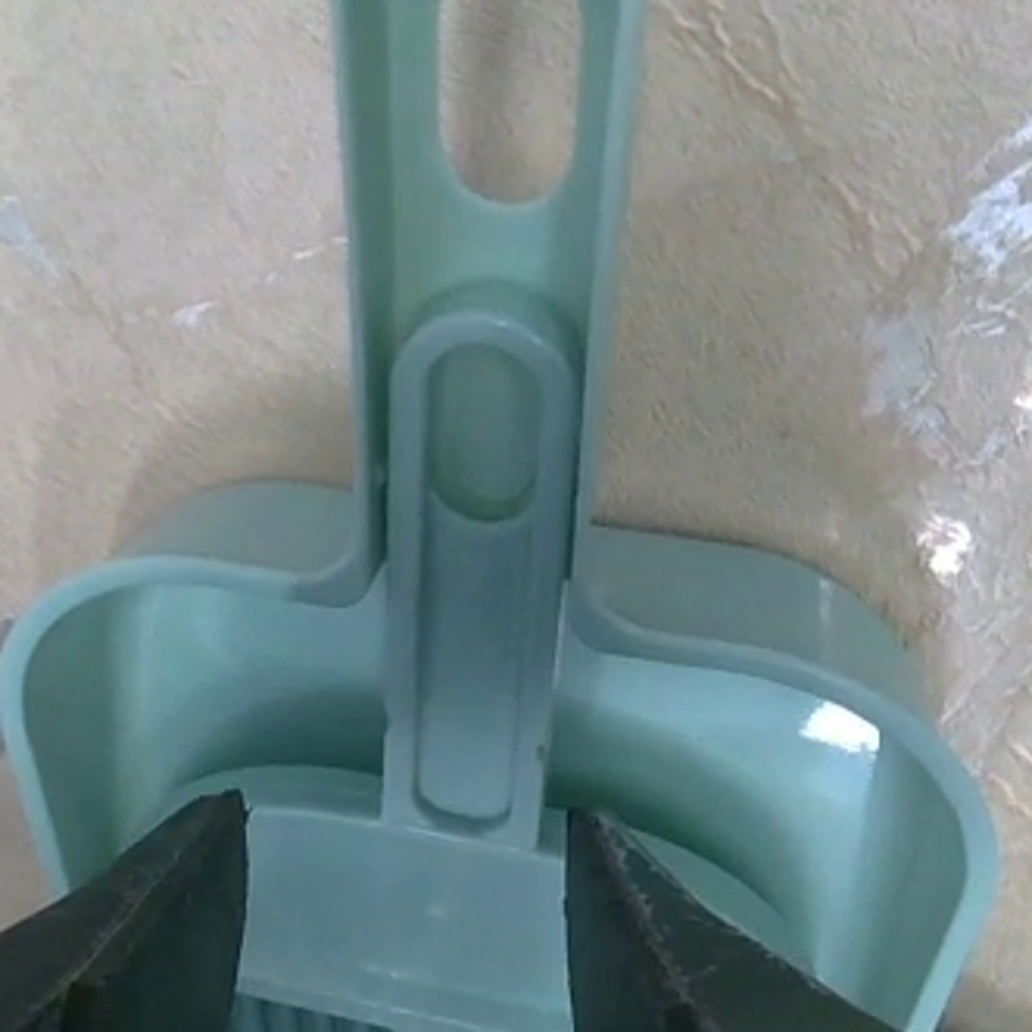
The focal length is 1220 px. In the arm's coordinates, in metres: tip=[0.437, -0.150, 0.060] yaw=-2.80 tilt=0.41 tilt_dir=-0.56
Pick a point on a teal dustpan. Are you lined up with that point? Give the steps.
Teal dustpan: at (824, 774)
Where the gripper would land: (445, 737)
Offset right in the image ≈ 0.052 m
Offset up in the image ≈ -0.014 m
Image right, in the arm's axes = (cos(yaw), sin(yaw)) = (cos(-2.80), sin(-2.80)) = (-0.942, -0.335)
Image up, in the arm's axes = (-sin(yaw), cos(yaw)) = (0.335, -0.942)
Move = offset right * image right + offset up * image up = 0.052 * (-0.942, -0.335) + (-0.014) * (0.335, -0.942) = (-0.054, -0.004) m
New position = tip + move = (0.437, -0.150) + (-0.054, -0.004) = (0.383, -0.154) m
Distance to move = sqrt((-0.054)^2 + (-0.004)^2) = 0.054 m
Lined up (within 0.02 m)? 0.054 >= 0.02, so no
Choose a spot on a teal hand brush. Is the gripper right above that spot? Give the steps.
Teal hand brush: at (481, 587)
Where the gripper would land: (445, 737)
Offset right in the image ≈ 0.006 m
Offset up in the image ≈ 0.026 m
Image right, in the arm's axes = (cos(yaw), sin(yaw)) = (cos(-2.80), sin(-2.80)) = (-0.942, -0.335)
Image up, in the arm's axes = (-sin(yaw), cos(yaw)) = (0.335, -0.942)
Move = offset right * image right + offset up * image up = 0.006 * (-0.942, -0.335) + 0.026 * (0.335, -0.942) = (0.003, -0.027) m
New position = tip + move = (0.437, -0.150) + (0.003, -0.027) = (0.440, -0.177) m
Distance to move = sqrt(0.003^2 + (-0.027)^2) = 0.027 m
Lined up (within 0.02 m)? 0.027 >= 0.02, so no
